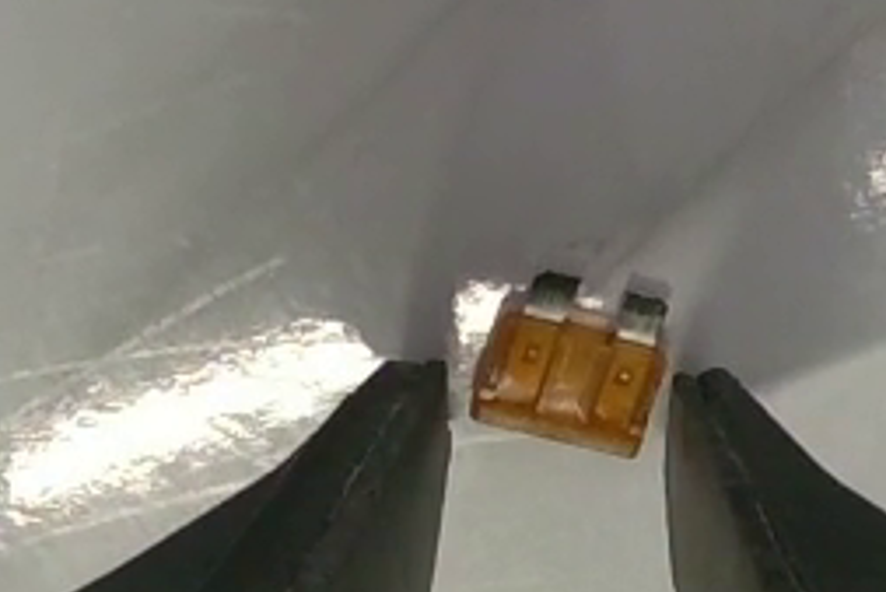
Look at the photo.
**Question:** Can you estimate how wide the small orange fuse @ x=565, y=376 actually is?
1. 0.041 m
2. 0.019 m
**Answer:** 2.

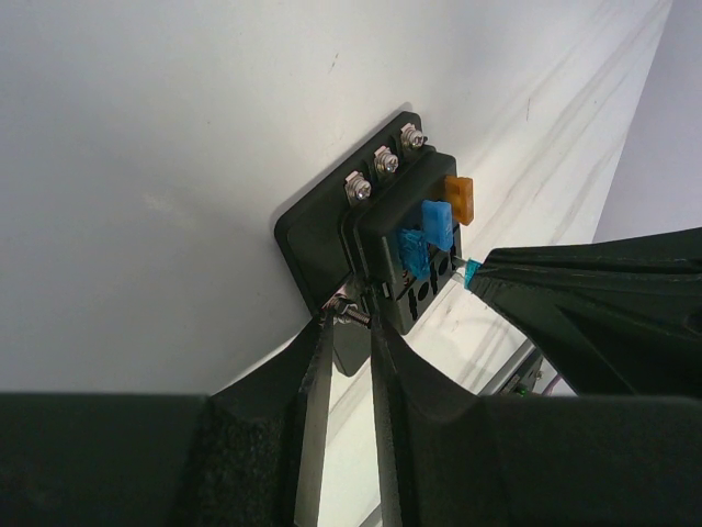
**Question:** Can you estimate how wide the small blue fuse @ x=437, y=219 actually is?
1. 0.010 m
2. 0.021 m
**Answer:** 1.

